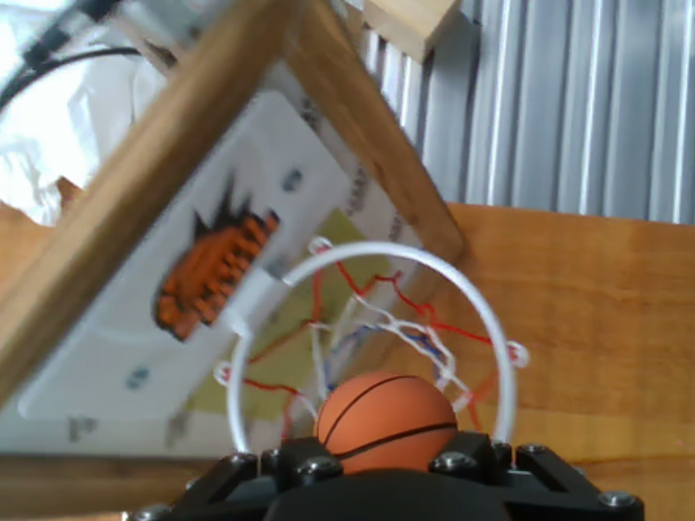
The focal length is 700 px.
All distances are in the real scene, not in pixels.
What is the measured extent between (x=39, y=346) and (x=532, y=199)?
0.421 m

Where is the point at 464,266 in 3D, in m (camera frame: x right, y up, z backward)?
(0.097, -0.005, -0.580)

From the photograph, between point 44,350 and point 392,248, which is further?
point 392,248

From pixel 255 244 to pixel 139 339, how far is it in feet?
0.228

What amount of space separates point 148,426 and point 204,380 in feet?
0.119

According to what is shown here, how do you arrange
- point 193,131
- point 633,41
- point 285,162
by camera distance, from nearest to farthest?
point 193,131
point 285,162
point 633,41

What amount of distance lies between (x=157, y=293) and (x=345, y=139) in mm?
124

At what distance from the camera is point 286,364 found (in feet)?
1.388

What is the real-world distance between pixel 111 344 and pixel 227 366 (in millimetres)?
93

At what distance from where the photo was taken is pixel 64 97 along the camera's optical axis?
539mm

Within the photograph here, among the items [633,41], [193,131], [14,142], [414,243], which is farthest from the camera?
[633,41]

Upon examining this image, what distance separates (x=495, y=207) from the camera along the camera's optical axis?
583 mm

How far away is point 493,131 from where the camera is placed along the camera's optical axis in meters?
0.591

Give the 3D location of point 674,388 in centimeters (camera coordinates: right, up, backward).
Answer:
(27.2, -10.6, -57.1)

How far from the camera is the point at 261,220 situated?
0.337 meters

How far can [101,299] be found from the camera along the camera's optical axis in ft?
0.925

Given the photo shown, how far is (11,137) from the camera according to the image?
553 mm

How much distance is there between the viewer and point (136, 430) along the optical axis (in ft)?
1.229

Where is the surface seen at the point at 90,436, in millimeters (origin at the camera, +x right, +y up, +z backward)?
(-122, -84, -349)

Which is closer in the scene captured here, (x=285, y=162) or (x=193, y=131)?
(x=193, y=131)

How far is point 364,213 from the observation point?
0.432 meters

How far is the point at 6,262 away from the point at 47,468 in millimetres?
309

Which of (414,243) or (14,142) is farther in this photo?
(14,142)
